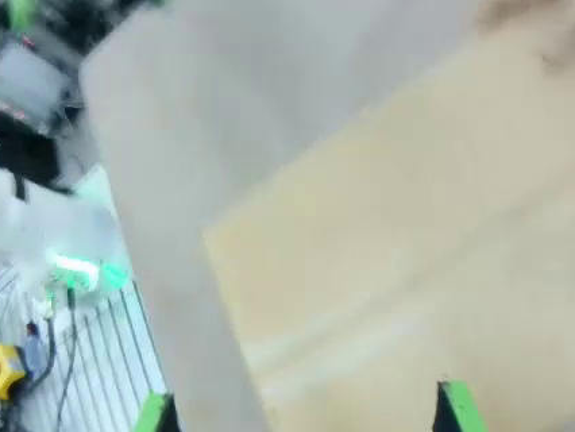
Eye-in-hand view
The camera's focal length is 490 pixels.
depth reading for the box at (459, 276): 285 mm
the box at (459, 276) distance from point (370, 43): 304 mm
viewer distance to point (0, 37): 1816 mm
range to point (308, 157): 362 mm
sensor-to-point (231, 380) distance: 446 mm
